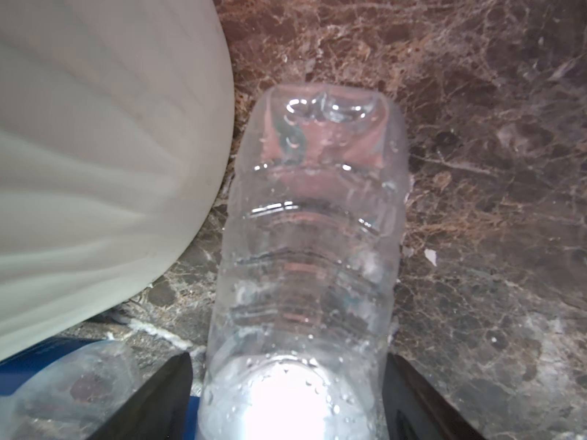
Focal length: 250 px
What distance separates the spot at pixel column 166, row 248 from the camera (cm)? around 10.9 centimetres
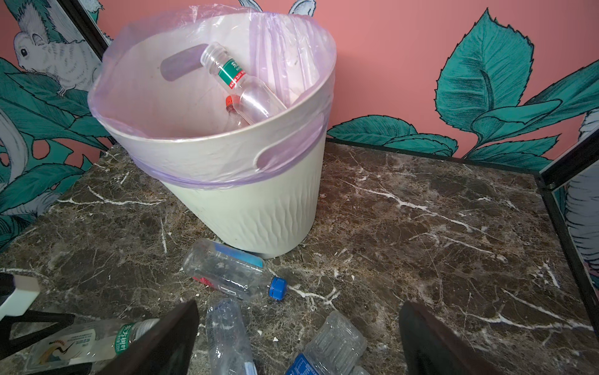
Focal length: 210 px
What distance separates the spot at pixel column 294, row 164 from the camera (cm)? around 22.7 centimetres
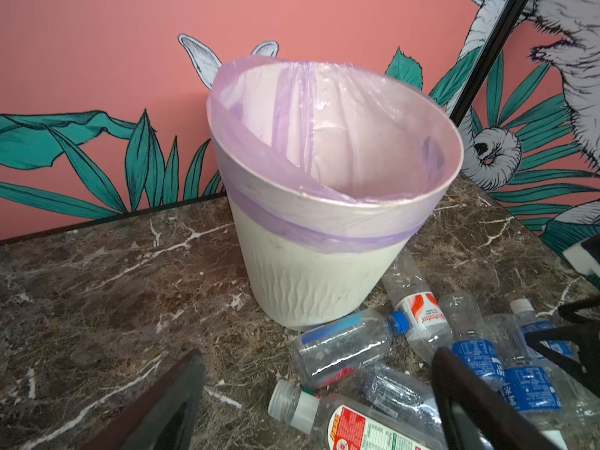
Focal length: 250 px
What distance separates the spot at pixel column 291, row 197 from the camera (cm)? around 18.7 centimetres
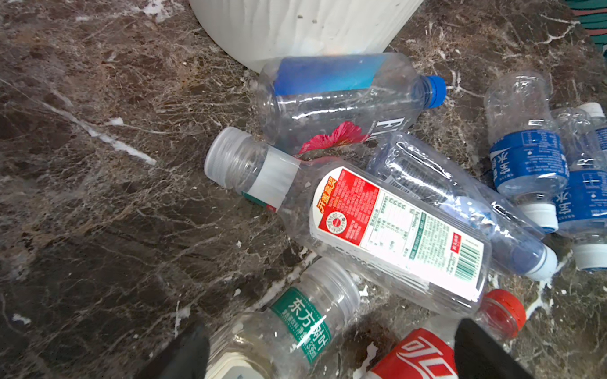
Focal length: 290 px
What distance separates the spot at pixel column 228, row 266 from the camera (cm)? around 22.3 centimetres
